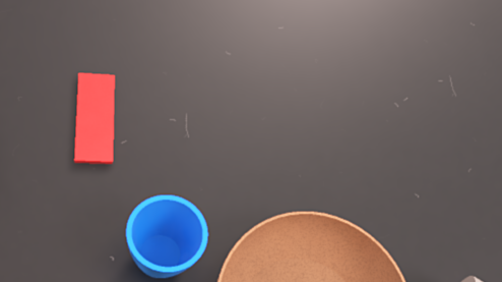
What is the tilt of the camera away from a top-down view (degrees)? Around 31 degrees.
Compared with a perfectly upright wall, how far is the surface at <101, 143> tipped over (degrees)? Around 90 degrees.
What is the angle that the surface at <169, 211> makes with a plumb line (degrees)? Around 11 degrees.
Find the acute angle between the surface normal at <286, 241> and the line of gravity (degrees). Around 48 degrees.
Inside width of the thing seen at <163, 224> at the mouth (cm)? Around 4.3 centimeters.
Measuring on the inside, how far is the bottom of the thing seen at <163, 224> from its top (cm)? Around 3.8 centimeters.
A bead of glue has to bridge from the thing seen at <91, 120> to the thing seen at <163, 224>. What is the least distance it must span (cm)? Around 5.4 centimeters.
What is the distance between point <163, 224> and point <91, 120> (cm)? Around 9.2 centimeters.
